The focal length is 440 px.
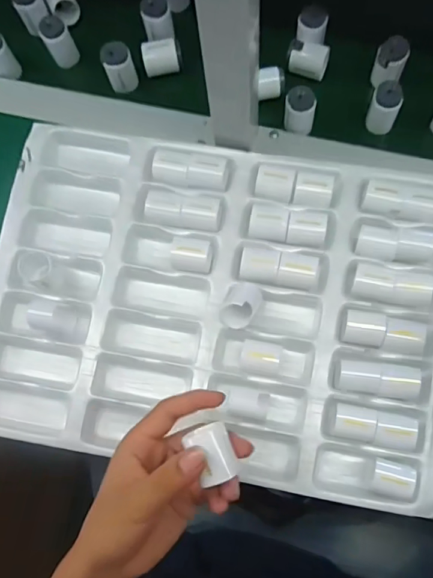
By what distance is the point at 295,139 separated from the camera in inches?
19.40

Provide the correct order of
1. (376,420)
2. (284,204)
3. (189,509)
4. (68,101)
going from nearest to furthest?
(189,509) → (376,420) → (284,204) → (68,101)

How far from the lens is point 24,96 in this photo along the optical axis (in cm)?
92.9

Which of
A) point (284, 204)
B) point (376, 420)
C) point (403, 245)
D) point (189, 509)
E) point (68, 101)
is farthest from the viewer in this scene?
point (68, 101)

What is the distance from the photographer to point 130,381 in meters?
0.430

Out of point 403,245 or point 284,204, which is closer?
point 403,245

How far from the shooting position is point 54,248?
484 mm

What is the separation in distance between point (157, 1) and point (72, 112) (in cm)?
50.8

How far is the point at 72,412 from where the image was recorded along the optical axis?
40.5cm

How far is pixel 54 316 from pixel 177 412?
0.176m

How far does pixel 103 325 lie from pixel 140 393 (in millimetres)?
74

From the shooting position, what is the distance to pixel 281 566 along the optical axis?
41.8 cm

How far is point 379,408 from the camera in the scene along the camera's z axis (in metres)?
0.377

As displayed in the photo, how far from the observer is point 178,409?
0.321 meters

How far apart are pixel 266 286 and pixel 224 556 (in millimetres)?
286

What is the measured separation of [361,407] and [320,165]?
245 mm

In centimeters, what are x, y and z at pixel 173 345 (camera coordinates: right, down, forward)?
(-4.3, 5.8, 43.9)

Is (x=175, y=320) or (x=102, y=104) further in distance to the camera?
(x=102, y=104)

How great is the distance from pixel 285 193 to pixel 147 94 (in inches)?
8.52

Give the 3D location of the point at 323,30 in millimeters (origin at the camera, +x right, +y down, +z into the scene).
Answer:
(112, -262, 504)

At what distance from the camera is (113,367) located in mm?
434

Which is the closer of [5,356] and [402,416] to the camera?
[402,416]

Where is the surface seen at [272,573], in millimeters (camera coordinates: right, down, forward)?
(55, 282, 399)
